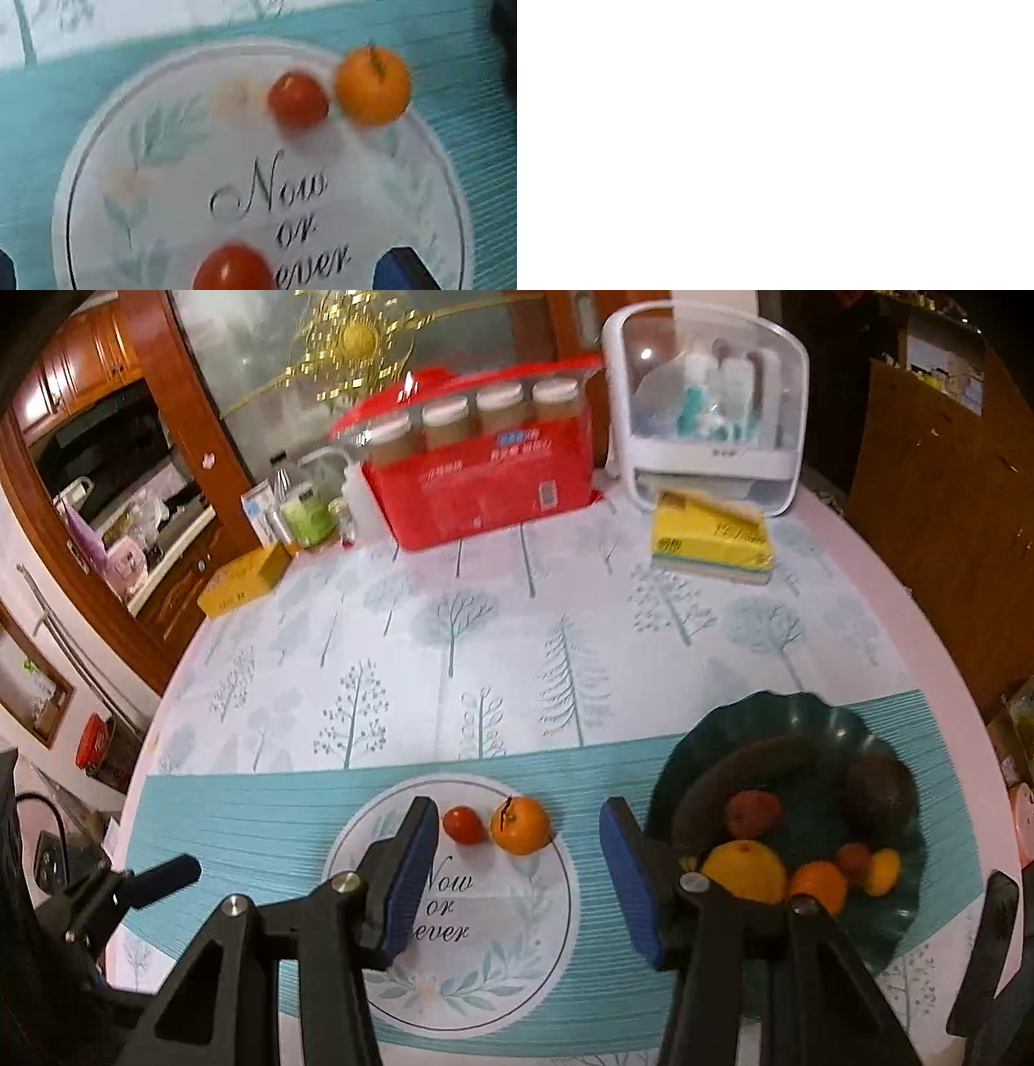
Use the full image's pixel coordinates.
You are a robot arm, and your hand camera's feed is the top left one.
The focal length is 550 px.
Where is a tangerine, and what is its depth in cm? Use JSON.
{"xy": [371, 83], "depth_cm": 24.8}
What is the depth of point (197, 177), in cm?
24.9
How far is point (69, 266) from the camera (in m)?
0.223
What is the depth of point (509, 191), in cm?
26.1
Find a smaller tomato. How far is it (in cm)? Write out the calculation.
Location: (298, 98)
Opposite edges: (280, 75), (312, 127)
Size in pixels = sqrt((312 - 280)**2 + (127 - 75)**2) = 61 px
Actual size ~ 2.9 cm
Depth = focal length * actual size / size in pixels = 550 * 2.9 / 61 = 26.1 cm
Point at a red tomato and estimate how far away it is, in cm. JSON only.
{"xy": [232, 285], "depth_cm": 20.0}
